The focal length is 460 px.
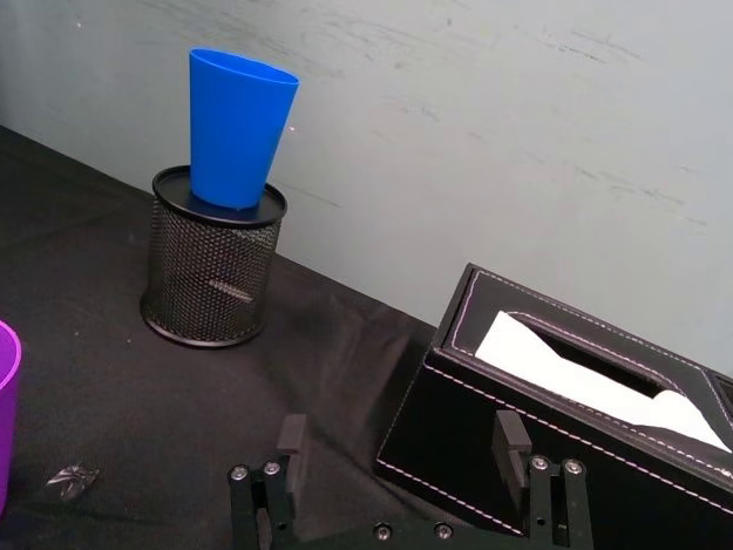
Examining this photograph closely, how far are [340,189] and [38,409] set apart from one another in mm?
555

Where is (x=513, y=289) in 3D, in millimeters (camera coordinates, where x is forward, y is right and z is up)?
(315, 100, -10)

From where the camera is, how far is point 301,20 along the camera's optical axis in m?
0.65

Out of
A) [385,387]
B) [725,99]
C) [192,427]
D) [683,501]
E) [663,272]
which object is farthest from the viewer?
[663,272]

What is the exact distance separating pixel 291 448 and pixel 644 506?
181 millimetres

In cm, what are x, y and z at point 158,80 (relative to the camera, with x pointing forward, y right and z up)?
(75.8, -34.3, 32.2)

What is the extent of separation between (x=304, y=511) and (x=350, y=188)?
0.56m

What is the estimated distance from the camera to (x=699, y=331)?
2.149 feet

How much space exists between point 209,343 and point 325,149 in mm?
473

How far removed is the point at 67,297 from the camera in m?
0.31

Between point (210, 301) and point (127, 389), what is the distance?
69mm

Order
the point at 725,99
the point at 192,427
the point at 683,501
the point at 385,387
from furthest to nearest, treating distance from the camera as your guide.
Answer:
1. the point at 725,99
2. the point at 385,387
3. the point at 192,427
4. the point at 683,501

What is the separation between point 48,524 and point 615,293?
692 mm

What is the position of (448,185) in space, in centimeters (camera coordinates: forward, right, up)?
(68.0, 12.1, 13.1)

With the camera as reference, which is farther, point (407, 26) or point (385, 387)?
point (407, 26)

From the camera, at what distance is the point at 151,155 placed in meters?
0.82

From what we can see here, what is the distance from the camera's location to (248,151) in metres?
0.27

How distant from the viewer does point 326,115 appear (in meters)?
0.69

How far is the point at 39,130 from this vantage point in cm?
87.9

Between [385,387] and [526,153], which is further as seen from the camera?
[526,153]

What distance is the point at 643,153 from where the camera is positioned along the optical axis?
0.59m

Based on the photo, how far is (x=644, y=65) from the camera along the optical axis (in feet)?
1.80

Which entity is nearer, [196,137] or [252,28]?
[196,137]
